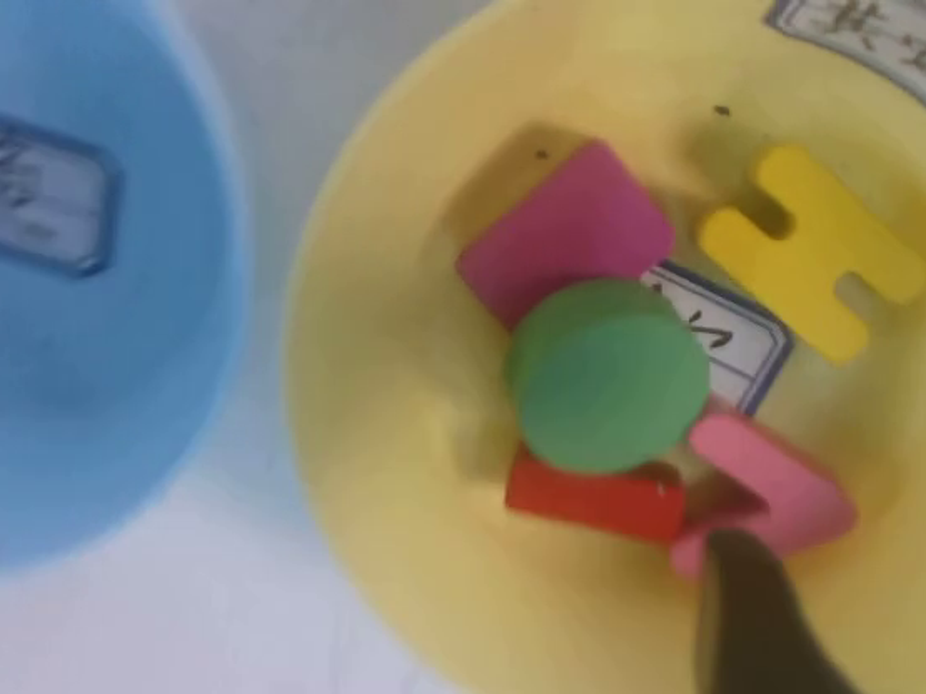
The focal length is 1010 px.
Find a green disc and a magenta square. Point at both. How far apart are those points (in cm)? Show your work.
Green disc: at (609, 376), depth ≈ 16.3 cm
Magenta square: at (564, 226), depth ≈ 16.7 cm
Gap in the image plane ≈ 2.6 cm
Depth gap = 16.7 − 16.3 = 0.4 cm
Total distance = √(gap in the image plane² + depth gap²) = √(2.6² + 0.4²) = 2.6 cm
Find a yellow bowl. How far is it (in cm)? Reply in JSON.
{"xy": [397, 549], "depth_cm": 16.7}
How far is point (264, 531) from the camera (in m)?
0.205
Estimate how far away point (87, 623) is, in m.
0.215
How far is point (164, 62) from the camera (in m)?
0.178
